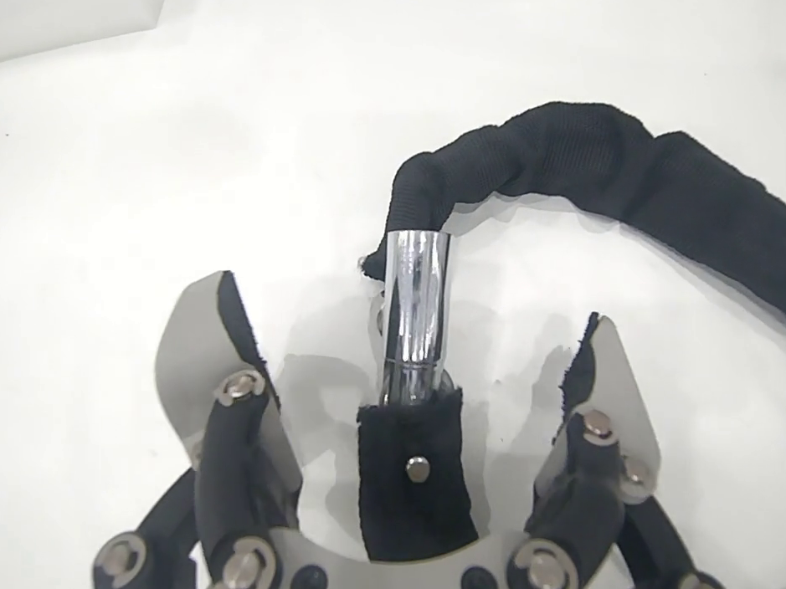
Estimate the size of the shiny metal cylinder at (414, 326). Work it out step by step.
Real size: about 4.6 cm
Endpoints: (411, 404), (418, 230)
Size in pixels = sqrt((418 - 411)^2 + (404 - 230)^2) = 174 px
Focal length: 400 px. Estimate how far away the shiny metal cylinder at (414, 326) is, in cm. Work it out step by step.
Depth = focal length * real size / size in pixels = 400 * 4.6 / 174 = 10.6 cm
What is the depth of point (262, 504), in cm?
6.9
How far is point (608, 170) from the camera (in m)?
0.131
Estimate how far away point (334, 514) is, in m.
0.126
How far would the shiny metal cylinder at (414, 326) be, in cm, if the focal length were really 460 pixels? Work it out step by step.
Depth = focal length * real size / size in pixels = 460 * 4.6 / 174 = 12.2 cm
